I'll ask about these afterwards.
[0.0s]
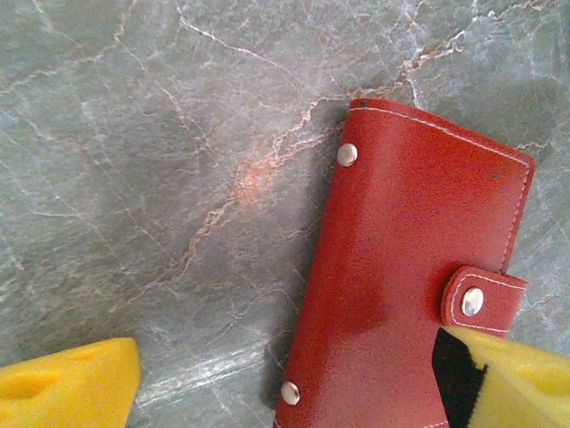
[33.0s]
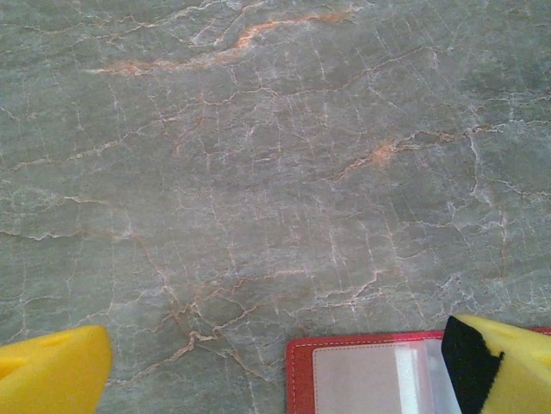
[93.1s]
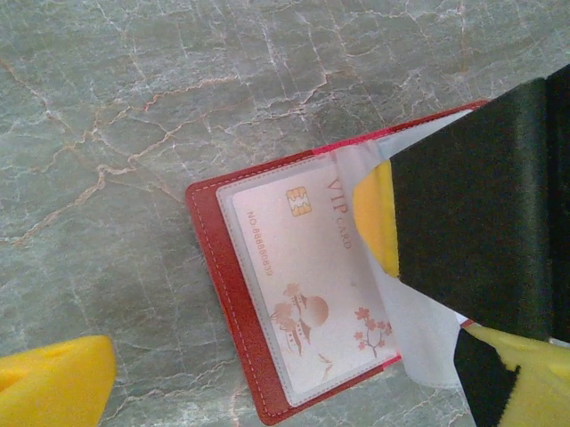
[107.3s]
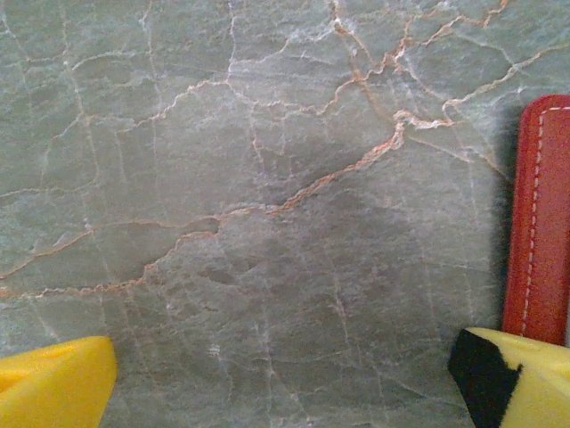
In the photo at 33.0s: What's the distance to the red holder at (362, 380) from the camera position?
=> ~180 millimetres
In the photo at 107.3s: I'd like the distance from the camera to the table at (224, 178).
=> ~93 millimetres
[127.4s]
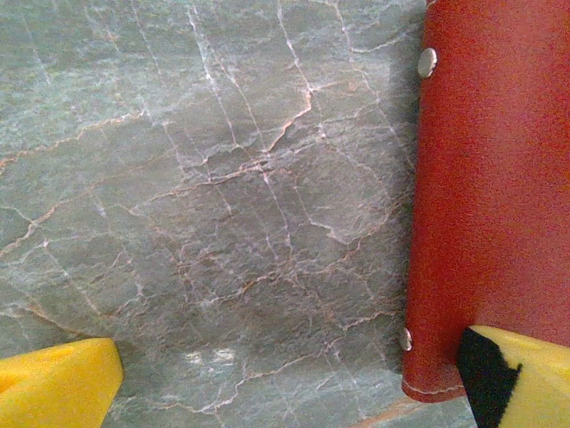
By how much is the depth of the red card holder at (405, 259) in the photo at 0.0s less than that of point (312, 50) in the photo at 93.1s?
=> 58 millimetres
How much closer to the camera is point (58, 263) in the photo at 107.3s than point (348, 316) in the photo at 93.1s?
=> 52 millimetres
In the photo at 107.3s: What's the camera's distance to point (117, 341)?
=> ~100 millimetres
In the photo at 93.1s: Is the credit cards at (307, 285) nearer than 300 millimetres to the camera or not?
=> Yes
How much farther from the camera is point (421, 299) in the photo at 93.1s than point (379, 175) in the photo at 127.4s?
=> 47 millimetres
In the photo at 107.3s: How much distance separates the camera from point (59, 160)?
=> ~96 millimetres
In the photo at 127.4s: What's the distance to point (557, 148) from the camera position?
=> ~87 millimetres
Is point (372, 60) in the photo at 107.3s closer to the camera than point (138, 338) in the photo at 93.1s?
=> Yes
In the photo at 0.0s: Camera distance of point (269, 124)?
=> ~101 millimetres
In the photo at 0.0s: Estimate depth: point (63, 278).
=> ~89 millimetres
